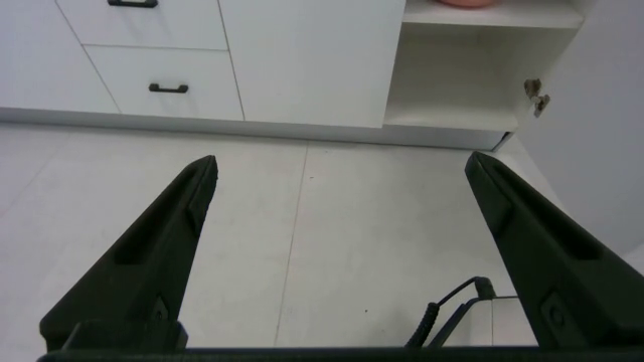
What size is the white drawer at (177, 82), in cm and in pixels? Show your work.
Physical size ≈ 34.4 cm
Endpoints: (103, 80), (235, 85)
Size in pixels = √((235 − 103)² + (85 − 80)²) = 132 px
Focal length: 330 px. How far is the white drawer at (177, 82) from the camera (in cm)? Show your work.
Distance from the camera = focal length × physical size ÷ size in pixels = 330 × 34.4 ÷ 132 = 86.0 cm
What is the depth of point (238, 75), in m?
0.778
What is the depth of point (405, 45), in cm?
106.7
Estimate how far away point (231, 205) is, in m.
0.826
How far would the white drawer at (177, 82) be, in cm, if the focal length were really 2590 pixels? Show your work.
Distance from the camera = focal length × physical size ÷ size in pixels = 2590 × 34.4 ÷ 132 = 675.0 cm
